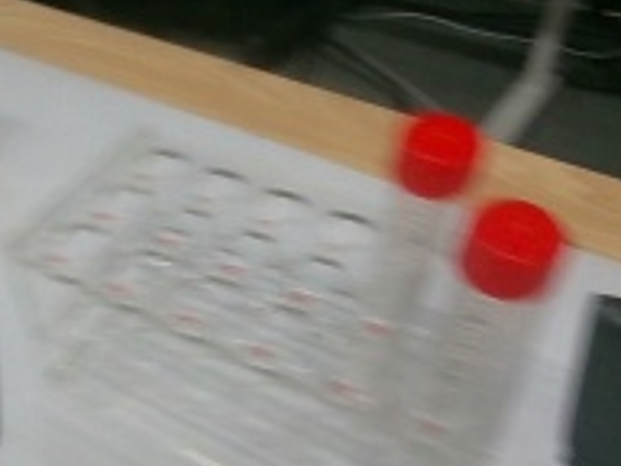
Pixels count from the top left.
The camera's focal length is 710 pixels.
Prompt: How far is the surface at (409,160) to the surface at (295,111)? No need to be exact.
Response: around 30 cm

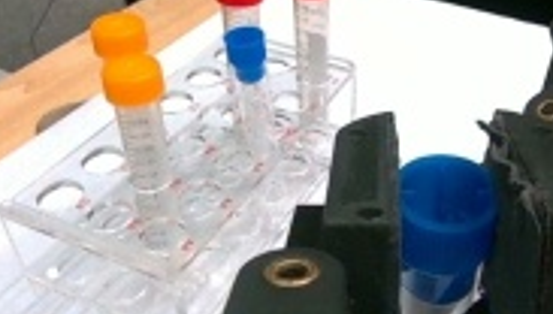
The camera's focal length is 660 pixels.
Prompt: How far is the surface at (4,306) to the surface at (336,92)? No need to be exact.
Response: around 18 cm

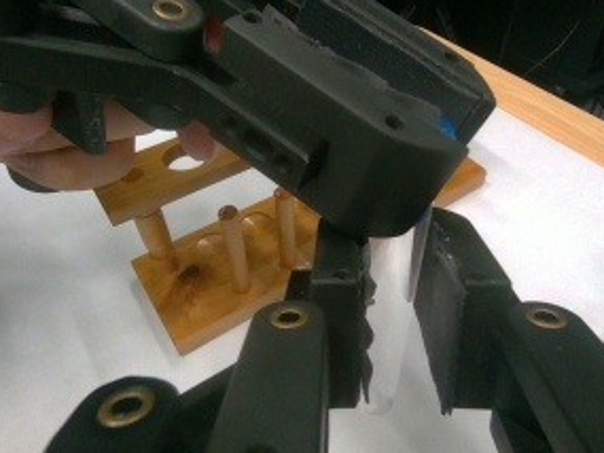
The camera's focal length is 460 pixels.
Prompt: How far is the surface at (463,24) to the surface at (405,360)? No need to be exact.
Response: around 148 cm

